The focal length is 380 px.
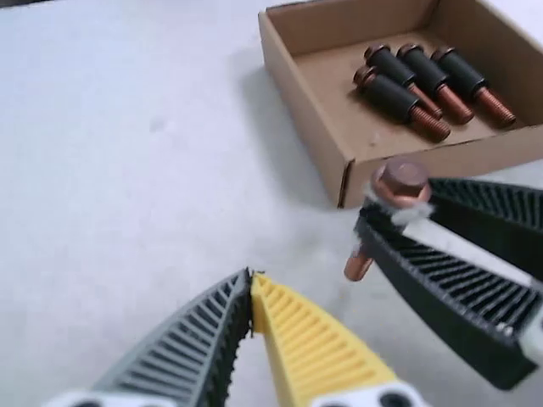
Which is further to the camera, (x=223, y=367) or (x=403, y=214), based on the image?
(x=403, y=214)

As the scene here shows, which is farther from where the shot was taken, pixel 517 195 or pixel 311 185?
pixel 311 185

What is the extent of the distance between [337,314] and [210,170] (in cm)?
11.4

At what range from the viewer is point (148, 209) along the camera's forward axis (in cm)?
22.1

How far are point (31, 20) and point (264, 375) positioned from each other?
14.18 inches

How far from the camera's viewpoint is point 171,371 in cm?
8.4

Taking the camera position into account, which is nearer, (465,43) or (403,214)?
(403,214)

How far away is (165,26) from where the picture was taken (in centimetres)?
32.6

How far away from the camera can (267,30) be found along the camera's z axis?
25.0 cm

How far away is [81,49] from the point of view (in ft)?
1.020

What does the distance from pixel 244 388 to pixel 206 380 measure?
0.094m

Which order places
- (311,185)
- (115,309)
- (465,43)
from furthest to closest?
(465,43) → (311,185) → (115,309)

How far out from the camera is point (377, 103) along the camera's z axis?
0.260m

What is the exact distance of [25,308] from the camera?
7.50 inches

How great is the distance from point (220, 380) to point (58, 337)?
0.131 m

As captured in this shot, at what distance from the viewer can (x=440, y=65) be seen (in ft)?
0.873

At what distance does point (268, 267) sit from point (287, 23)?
0.569 feet

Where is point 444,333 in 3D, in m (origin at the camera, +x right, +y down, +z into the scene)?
(0.050, 0.038, 0.112)

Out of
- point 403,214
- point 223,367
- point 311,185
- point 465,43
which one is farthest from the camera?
point 465,43

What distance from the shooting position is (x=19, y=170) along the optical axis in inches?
9.48

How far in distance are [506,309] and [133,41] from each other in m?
0.319

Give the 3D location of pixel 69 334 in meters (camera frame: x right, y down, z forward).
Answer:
(-0.096, 0.062, 0.183)

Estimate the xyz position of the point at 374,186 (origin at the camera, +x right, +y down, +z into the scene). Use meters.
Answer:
(0.037, -0.006, 0.140)
